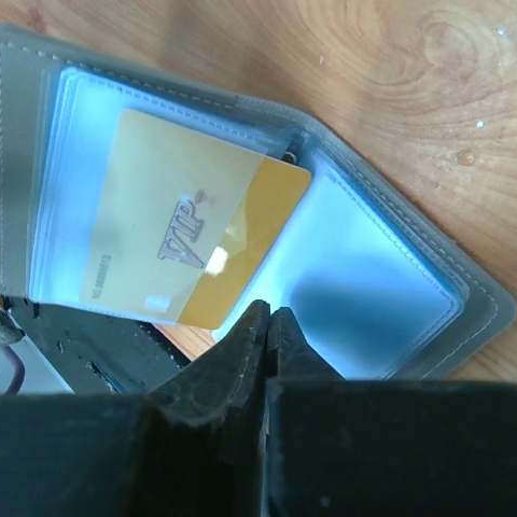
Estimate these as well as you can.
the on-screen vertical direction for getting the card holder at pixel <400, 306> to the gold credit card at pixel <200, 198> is up
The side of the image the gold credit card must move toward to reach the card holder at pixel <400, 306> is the right.
